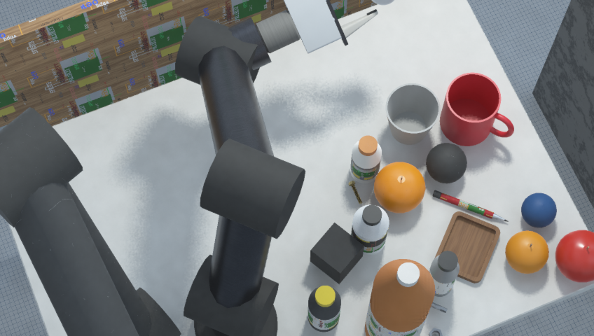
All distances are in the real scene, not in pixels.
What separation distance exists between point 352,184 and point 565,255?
0.36m

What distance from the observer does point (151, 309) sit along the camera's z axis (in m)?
1.85

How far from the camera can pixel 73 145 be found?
6.936 feet

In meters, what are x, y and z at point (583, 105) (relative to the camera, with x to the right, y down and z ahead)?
(0.619, -0.135, 2.727)

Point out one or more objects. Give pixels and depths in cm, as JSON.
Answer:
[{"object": "tray", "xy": [470, 244], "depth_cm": 204.8}, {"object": "cup", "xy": [412, 112], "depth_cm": 213.0}]

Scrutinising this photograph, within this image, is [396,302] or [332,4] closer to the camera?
[396,302]

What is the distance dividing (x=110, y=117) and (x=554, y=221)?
758 mm

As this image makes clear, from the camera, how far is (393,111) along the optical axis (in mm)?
2103

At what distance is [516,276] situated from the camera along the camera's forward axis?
2.03 meters

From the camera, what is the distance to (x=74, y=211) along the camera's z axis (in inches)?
57.30

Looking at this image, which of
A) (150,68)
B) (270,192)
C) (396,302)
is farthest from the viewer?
(150,68)

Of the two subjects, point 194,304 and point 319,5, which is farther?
point 319,5

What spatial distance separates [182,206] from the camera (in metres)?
2.08

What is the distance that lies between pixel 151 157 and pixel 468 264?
0.55 m

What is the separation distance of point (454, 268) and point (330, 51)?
1.572 feet

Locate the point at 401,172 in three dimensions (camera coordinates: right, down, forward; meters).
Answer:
(0.167, 0.007, 2.015)

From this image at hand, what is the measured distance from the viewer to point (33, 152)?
1.42 m

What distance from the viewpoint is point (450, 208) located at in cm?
207.3
